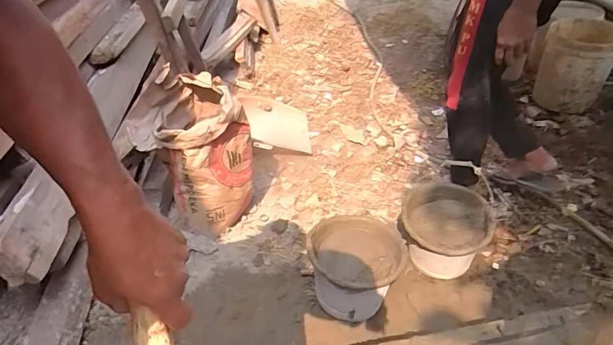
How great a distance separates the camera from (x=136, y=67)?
178.9 cm

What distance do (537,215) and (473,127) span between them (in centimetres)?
43.6

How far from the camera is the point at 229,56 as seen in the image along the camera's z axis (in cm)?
237.4

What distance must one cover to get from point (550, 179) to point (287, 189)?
37.44 inches

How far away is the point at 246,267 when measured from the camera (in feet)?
4.330

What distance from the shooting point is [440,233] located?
1.193 meters

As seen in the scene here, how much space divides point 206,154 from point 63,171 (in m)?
0.927

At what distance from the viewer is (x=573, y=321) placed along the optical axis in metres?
0.970

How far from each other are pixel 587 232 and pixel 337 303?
2.985ft

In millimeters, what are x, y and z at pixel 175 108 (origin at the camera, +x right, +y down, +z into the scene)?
(-457, -225, 1428)

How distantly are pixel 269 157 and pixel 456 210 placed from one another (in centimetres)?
82.0

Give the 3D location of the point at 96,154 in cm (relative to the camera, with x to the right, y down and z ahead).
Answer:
(-18.3, -1.6, 35.6)

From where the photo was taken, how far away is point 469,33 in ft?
3.762

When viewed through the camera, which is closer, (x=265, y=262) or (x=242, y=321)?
(x=242, y=321)

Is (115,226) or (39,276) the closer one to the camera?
(115,226)

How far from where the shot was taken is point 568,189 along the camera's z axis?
1.544 metres

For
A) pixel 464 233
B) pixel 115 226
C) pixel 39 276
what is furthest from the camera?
pixel 464 233

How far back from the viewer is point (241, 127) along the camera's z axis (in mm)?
1303

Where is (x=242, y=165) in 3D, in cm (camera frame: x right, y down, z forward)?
(-21.3, -2.4, 136.2)

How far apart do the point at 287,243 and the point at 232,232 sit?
19.6cm

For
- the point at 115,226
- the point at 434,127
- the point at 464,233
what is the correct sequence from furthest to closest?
the point at 434,127 > the point at 464,233 > the point at 115,226

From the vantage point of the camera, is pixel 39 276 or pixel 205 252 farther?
pixel 205 252

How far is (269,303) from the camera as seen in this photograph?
121.2 centimetres
